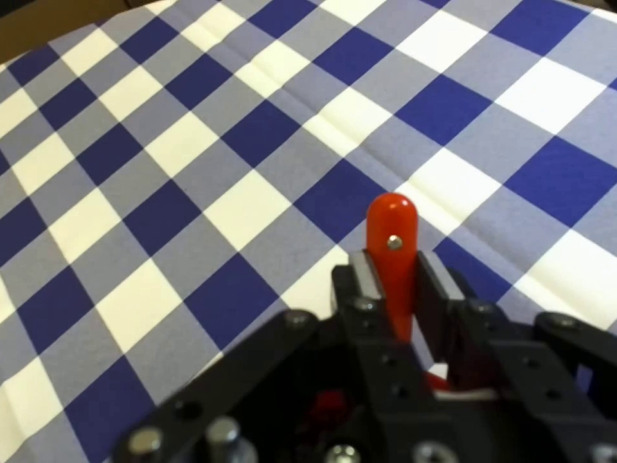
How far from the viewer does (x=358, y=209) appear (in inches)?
10.90

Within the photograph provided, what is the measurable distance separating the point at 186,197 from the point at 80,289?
90mm

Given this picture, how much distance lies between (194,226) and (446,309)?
207 mm

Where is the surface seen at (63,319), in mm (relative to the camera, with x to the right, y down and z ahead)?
(-154, 55, 295)

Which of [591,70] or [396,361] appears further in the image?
[591,70]

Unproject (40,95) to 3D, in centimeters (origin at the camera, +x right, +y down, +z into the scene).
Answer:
(-23.6, -12.0, 41.4)

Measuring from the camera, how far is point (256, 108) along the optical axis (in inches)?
13.31

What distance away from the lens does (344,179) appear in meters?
0.290

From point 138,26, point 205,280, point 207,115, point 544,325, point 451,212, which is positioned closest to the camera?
point 544,325

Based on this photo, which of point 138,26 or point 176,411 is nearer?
point 176,411

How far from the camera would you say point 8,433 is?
0.268m

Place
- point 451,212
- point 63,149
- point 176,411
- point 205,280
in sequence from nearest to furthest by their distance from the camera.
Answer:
1. point 176,411
2. point 451,212
3. point 205,280
4. point 63,149

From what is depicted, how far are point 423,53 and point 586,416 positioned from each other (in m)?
0.287

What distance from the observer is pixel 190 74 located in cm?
37.5

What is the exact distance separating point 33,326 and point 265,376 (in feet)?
0.859

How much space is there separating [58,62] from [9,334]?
26.1cm

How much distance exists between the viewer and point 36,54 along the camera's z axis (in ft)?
1.469

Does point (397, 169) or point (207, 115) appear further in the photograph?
point (207, 115)

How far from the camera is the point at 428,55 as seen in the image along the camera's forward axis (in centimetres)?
31.8

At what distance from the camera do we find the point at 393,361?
98 mm

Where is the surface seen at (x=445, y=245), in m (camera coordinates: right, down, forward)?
(0.073, 0.007, 0.253)

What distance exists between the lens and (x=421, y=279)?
154 millimetres

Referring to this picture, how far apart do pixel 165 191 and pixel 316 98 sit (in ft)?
0.403
